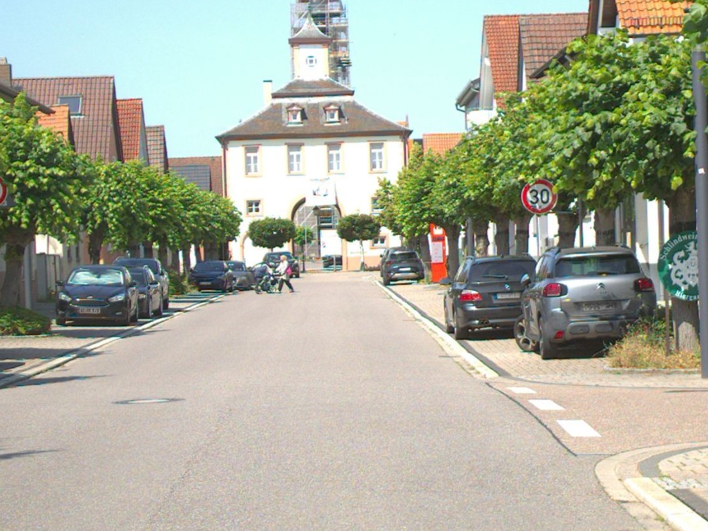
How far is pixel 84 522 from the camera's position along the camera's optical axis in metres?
12.8

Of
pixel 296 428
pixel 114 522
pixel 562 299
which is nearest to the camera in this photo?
pixel 114 522

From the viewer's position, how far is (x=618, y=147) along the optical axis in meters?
27.7

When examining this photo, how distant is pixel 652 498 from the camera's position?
14.5 meters

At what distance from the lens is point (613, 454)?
16821 mm

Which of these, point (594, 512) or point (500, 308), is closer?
point (594, 512)

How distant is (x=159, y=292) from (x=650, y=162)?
3239 centimetres

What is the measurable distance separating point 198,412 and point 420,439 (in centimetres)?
394

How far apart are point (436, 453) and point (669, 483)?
248 centimetres

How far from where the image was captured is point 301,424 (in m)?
19.5

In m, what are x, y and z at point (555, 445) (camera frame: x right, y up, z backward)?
(1.61, -1.43, -17.56)

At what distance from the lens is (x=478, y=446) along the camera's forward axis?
685 inches

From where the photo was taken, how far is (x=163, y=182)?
6605cm

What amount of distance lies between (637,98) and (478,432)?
34.3 ft

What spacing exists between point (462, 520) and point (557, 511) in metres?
0.82

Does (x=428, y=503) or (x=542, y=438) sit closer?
(x=428, y=503)

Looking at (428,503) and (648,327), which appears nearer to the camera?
(428,503)

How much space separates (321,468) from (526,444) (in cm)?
221

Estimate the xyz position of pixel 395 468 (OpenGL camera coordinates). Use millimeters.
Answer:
(296, -1447, -15856)

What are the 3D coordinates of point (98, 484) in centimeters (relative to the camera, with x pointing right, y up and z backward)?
(-174, -149, -1508)

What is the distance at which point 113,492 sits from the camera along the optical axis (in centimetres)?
1448

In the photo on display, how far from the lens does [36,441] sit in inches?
729

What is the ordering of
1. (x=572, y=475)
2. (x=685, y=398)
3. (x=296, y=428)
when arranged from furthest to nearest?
(x=685, y=398), (x=296, y=428), (x=572, y=475)
